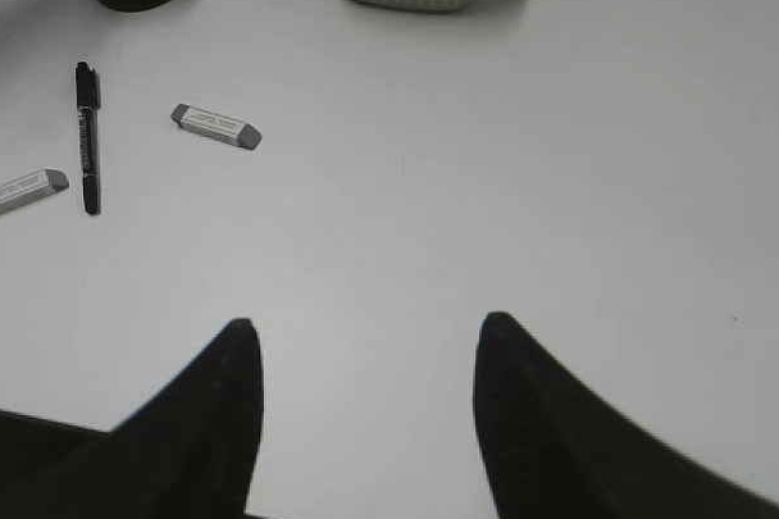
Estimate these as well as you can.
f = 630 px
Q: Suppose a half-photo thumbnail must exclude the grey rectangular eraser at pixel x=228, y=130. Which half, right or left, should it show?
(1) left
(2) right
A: (2)
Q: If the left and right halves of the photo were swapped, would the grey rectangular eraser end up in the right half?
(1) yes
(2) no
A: (1)
